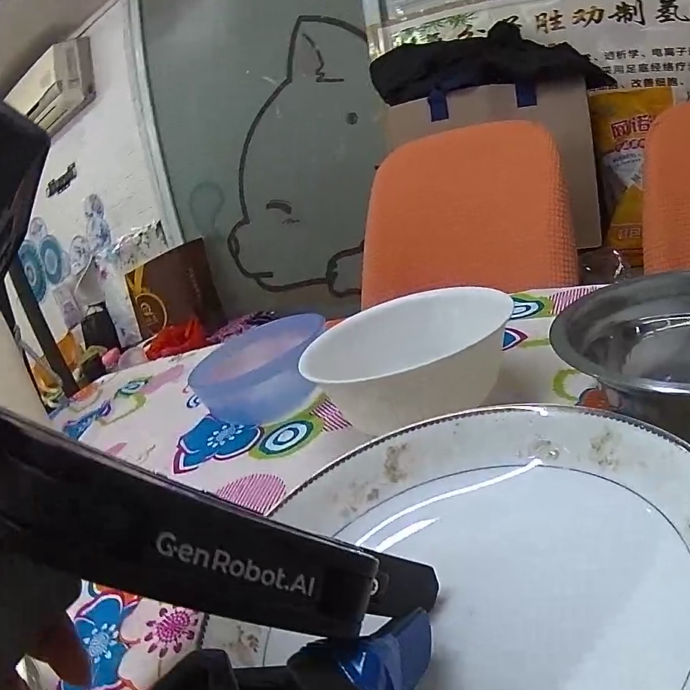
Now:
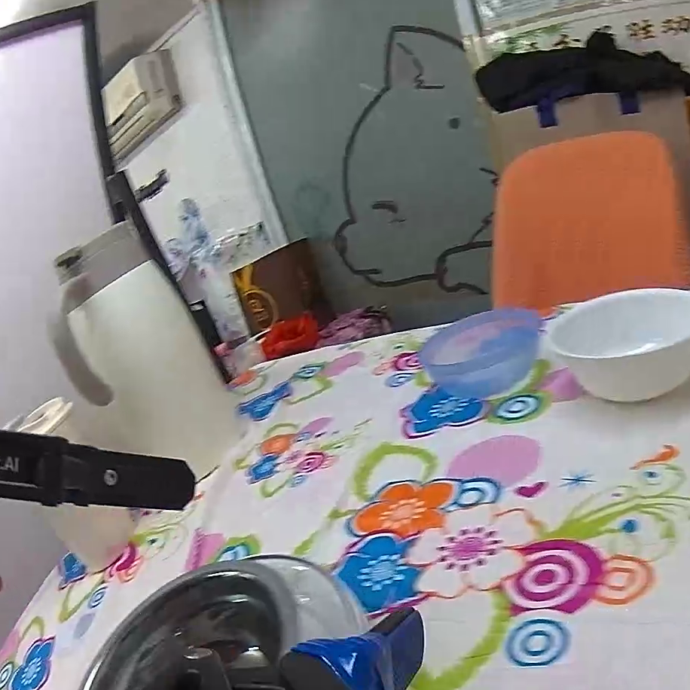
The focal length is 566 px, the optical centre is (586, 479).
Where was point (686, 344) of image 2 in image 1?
[463, 359]
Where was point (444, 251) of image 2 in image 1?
[335, 254]
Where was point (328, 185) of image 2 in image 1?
[225, 183]
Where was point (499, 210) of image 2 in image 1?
[371, 207]
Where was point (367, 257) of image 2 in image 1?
[259, 259]
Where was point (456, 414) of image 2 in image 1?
[227, 444]
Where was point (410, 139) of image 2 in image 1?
[307, 135]
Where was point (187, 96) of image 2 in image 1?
[100, 86]
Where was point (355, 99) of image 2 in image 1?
[256, 93]
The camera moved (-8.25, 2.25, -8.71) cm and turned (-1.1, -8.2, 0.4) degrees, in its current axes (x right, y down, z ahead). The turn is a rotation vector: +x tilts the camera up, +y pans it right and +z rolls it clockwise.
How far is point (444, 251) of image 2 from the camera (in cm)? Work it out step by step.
Match in image 1: (335, 254)
Lens distortion: too large to triangulate
Depth by eye ≈ 152.2 cm
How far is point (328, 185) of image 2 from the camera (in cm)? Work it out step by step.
Match in image 1: (225, 183)
Lens distortion: too large to triangulate
Depth by eye ≈ 143.3 cm
